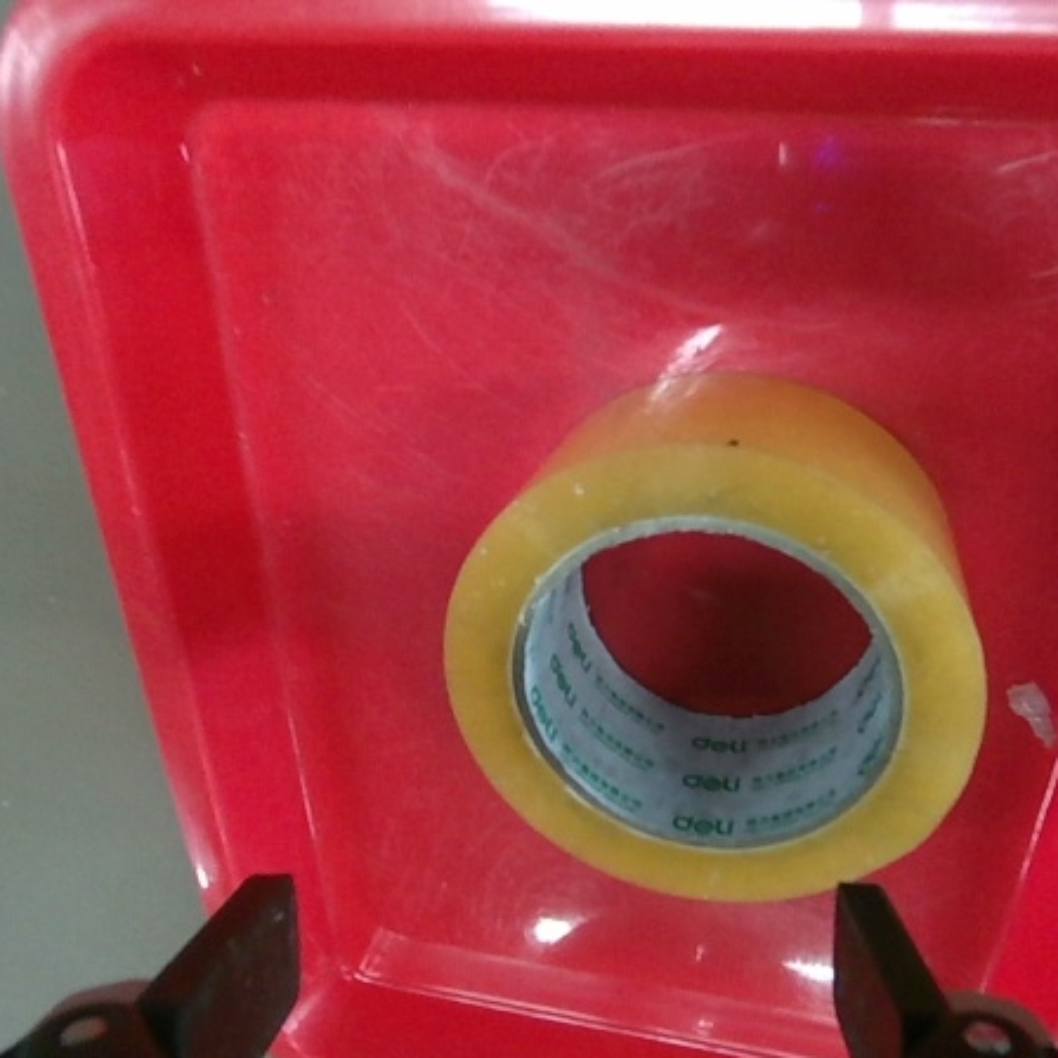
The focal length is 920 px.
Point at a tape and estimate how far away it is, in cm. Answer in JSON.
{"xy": [683, 801], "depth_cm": 21.8}
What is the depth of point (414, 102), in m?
0.190
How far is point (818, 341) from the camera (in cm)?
19.7
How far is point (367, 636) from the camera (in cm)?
26.0
